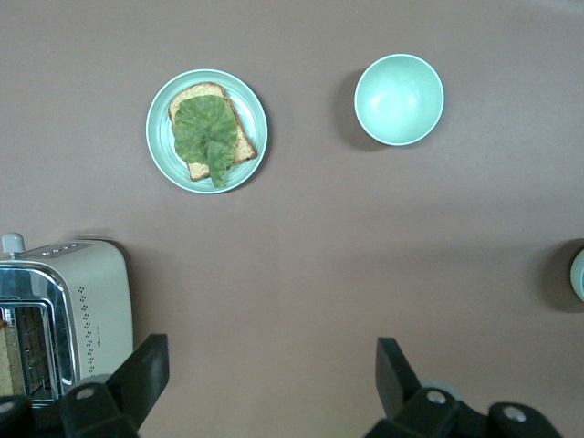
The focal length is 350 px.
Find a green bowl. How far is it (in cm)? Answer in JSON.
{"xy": [400, 91], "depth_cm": 57.3}
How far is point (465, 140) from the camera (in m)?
0.592
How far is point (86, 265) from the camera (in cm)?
51.3
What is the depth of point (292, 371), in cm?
65.3
